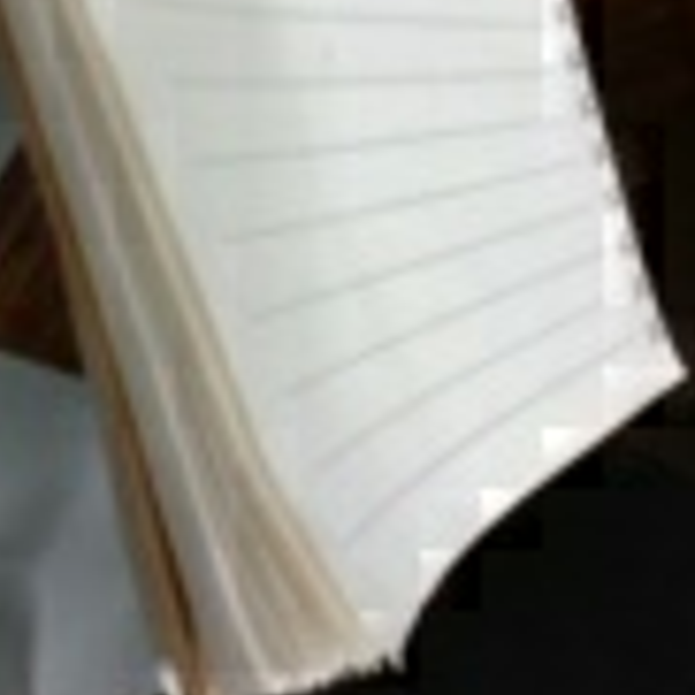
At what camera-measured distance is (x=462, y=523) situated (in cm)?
14.1

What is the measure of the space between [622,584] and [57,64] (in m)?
0.596

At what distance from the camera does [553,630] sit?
25.92 inches

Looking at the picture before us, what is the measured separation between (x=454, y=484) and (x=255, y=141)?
49mm

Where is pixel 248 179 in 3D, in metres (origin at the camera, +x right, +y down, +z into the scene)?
(-0.010, -0.017, 0.121)

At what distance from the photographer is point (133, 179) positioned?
104 millimetres

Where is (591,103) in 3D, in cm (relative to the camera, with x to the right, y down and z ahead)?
(4.4, -4.4, 21.1)

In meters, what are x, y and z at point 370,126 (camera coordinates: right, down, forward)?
(0.003, -0.028, 0.147)

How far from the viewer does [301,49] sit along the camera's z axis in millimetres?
137

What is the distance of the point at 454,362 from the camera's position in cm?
15.1

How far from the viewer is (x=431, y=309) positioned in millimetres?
149

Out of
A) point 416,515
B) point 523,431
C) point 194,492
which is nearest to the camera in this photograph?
point 194,492

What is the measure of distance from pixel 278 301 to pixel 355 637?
0.035 meters

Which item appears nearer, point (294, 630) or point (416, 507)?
point (294, 630)

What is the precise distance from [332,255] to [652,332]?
0.319 ft

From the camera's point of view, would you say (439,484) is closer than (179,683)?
No

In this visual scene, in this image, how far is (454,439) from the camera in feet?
0.478

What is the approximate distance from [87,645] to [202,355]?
0.410 meters

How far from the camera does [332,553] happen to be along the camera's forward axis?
0.372 feet

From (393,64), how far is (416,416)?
4.9 cm

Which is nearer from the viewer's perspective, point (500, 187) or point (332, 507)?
point (332, 507)

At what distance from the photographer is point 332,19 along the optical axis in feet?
0.473

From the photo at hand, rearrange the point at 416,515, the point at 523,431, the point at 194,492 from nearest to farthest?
the point at 194,492 → the point at 416,515 → the point at 523,431
